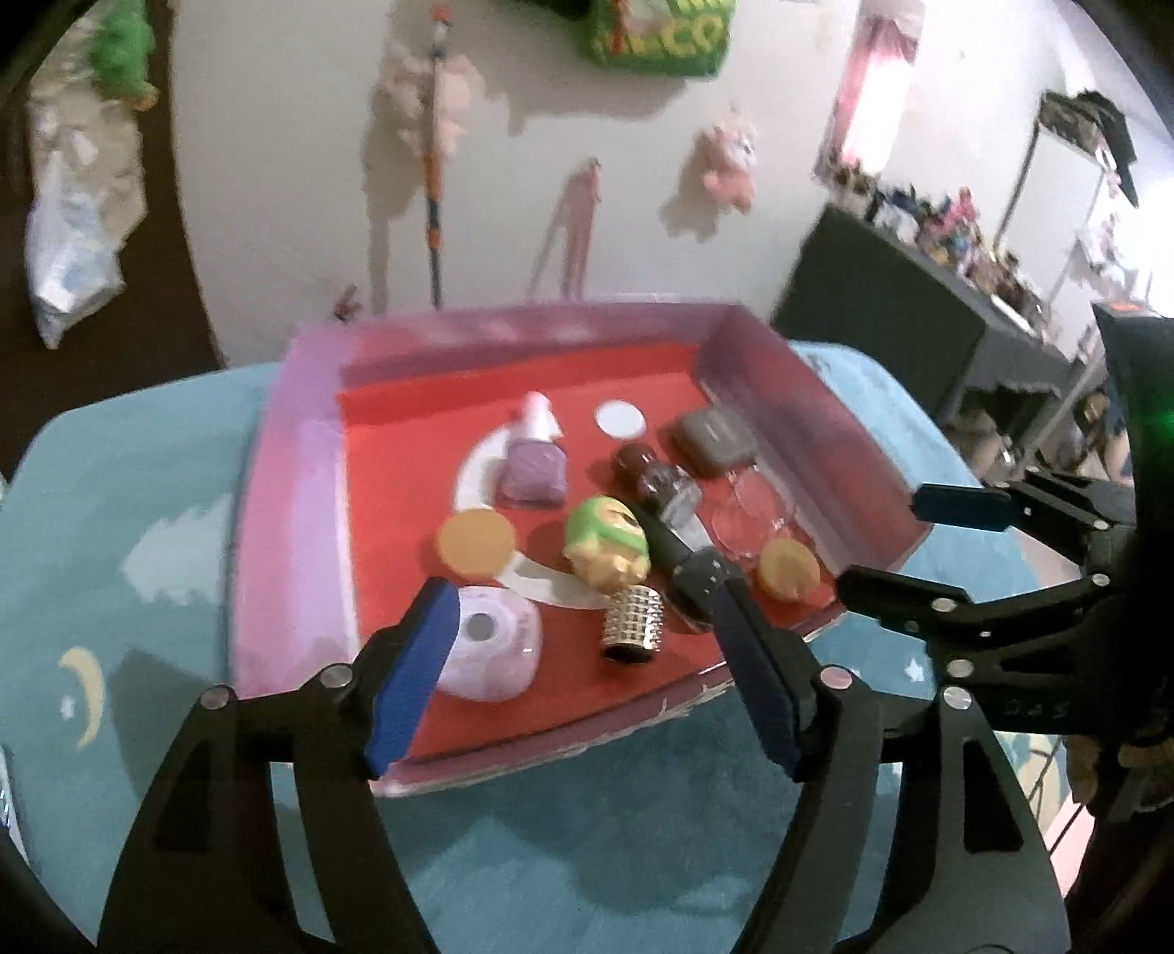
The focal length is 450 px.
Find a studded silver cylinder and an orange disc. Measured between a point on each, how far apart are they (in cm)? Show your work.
Studded silver cylinder: at (633, 624), depth: about 18.2 cm
Orange disc: at (475, 541), depth: about 20.9 cm
Difference in the image plane: about 7.8 cm
Depth difference = 20.9 - 18.2 = 2.7 cm
Distance = sqrt(difference in the image plane^2 + depth difference^2) = sqrt(7.8^2 + 2.7^2) = 8.3 cm
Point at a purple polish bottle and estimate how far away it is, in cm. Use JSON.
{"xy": [534, 470], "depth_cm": 24.0}
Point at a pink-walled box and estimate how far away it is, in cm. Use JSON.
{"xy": [294, 470], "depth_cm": 19.8}
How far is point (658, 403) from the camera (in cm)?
31.6
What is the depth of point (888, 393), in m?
0.405
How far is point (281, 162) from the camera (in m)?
0.694
